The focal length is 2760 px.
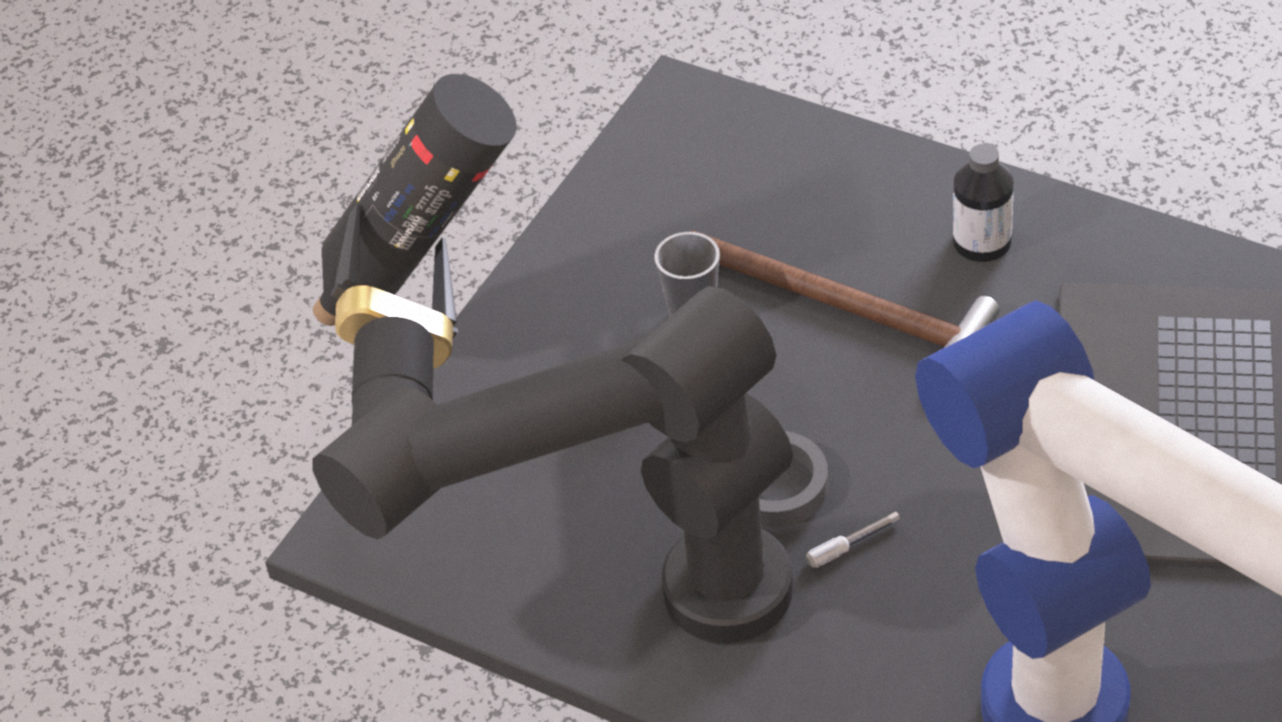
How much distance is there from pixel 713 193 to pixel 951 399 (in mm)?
778

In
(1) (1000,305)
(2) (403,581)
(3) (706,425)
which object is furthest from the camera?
(1) (1000,305)

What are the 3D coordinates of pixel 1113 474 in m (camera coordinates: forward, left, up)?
(2.225, -0.381, -0.091)

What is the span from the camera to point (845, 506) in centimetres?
269.0

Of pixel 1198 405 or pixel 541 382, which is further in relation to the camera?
pixel 1198 405

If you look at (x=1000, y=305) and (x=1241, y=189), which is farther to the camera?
(x=1241, y=189)

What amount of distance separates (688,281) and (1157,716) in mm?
647

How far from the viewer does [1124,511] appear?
8.674ft

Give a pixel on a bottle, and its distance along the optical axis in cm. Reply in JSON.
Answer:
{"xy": [983, 206], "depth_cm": 283.2}

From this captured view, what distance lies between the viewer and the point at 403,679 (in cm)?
345.4

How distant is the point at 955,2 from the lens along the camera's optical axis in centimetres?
422.4

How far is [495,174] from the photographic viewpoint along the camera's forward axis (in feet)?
13.282

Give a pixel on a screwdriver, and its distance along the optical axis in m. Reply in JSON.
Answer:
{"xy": [843, 543], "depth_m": 2.640}

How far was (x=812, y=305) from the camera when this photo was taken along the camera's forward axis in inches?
113.01

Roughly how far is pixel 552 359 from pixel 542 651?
0.370 meters

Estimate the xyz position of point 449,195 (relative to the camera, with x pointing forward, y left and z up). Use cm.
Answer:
(258.5, 18.0, 15.5)

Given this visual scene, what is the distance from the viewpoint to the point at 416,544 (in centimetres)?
269.9

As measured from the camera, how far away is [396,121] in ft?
13.586

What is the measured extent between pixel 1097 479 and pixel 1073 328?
23.14 inches
